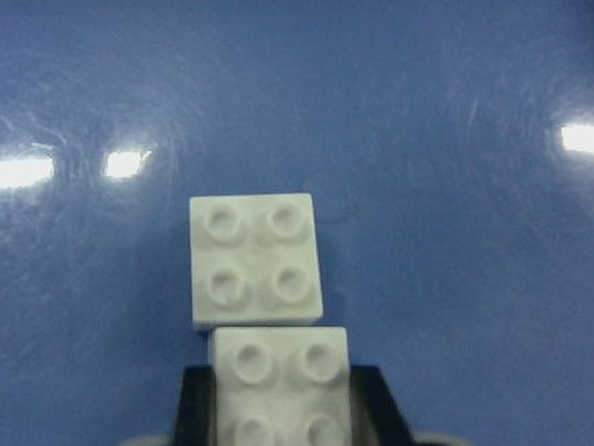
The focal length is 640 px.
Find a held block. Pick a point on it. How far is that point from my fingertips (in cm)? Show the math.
Where the fingertips would meet: pixel (281, 406), depth ≈ 16.0 cm
Held block: pixel (283, 399), depth ≈ 14.7 cm
Forward = object depth - fingertip depth = 14.7 - 16.0 = -1.3 cm
Right of the fingertips ≈ -0.1 cm
Down from the fingertips ≈ -0.6 cm
Straight-line distance = √(forward² + right² + down²) = √((-1.3)² + (-0.1)² + (-0.6)²) = 1.4 cm
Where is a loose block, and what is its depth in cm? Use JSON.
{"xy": [256, 276], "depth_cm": 15.8}
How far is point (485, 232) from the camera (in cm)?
18.7
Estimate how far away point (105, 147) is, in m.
0.19
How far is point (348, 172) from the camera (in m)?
0.19
